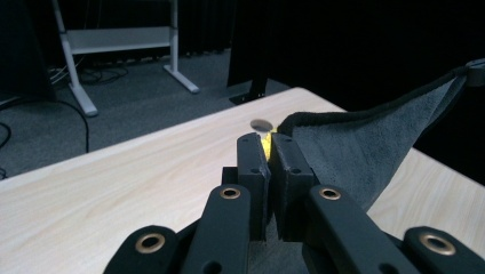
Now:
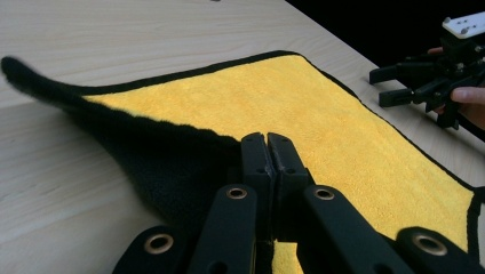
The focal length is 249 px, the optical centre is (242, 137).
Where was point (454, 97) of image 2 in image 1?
out of view
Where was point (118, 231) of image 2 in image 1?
out of view
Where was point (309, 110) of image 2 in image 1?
hidden
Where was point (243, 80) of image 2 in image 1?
hidden
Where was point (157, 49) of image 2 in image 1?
hidden
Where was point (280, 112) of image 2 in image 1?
hidden
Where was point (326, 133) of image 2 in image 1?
hidden
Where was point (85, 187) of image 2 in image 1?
out of view
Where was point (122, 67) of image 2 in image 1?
hidden
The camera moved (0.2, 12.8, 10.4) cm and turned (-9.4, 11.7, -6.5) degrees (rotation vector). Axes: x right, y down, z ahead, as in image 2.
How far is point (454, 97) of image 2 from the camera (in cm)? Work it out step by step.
Match in image 1: out of view, so can't triangulate
Estimated depth ≈ 32.7 cm
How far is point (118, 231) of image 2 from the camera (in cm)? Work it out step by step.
Match in image 1: out of view, so can't triangulate
Estimated depth ≈ 12.9 cm
